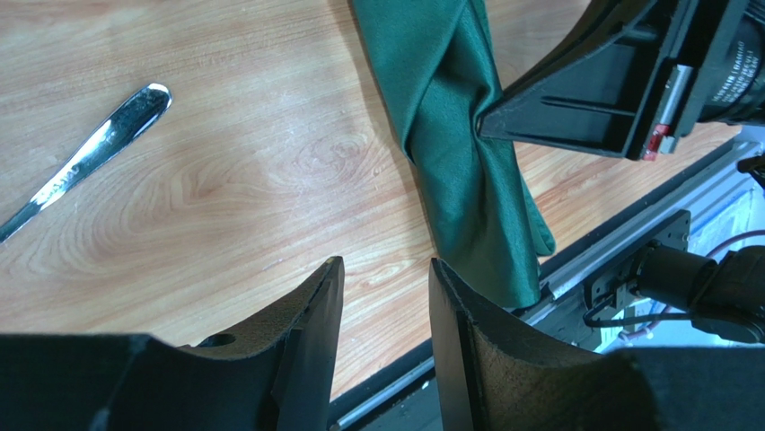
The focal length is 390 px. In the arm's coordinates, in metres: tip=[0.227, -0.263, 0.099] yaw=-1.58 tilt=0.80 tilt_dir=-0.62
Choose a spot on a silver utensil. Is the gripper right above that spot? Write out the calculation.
Silver utensil: pixel (142, 109)
Spot straight below the gripper: (303, 214)
Gap right in the picture: about -0.075 m
Gap up in the picture: about 0.058 m
Picture right, in the arm's axes = (cos(yaw), sin(yaw)) = (cos(-1.58), sin(-1.58)) = (-0.009, -1.000)
Picture up, in the arm's axes = (-sin(yaw), cos(yaw)) = (1.000, -0.009)
Move = gap right * picture right + gap up * picture up = -0.075 * (-0.009, -1.000) + 0.058 * (1.000, -0.009) = (0.059, 0.074) m
Goal = tip + move = (0.227, -0.263) + (0.059, 0.074) = (0.286, -0.189) m
Distance to move = sqrt(0.059^2 + 0.074^2) = 0.095 m
Lined up (within 0.02 m)? 0.095 >= 0.02, so no
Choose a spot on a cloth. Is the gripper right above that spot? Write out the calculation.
Cloth: pixel (426, 38)
Spot straight below the gripper: (303, 214)
Gap right in the picture: about 0.057 m
Gap up in the picture: about 0.097 m
Picture right, in the arm's axes = (cos(yaw), sin(yaw)) = (cos(-1.58), sin(-1.58)) = (-0.009, -1.000)
Picture up, in the arm's axes = (-sin(yaw), cos(yaw)) = (1.000, -0.009)
Move = gap right * picture right + gap up * picture up = 0.057 * (-0.009, -1.000) + 0.097 * (1.000, -0.009) = (0.096, -0.058) m
Goal = tip + move = (0.227, -0.263) + (0.096, -0.058) = (0.323, -0.321) m
Distance to move = sqrt(0.096^2 + (-0.058)^2) = 0.112 m
Lined up (within 0.02 m)? 0.112 >= 0.02, so no
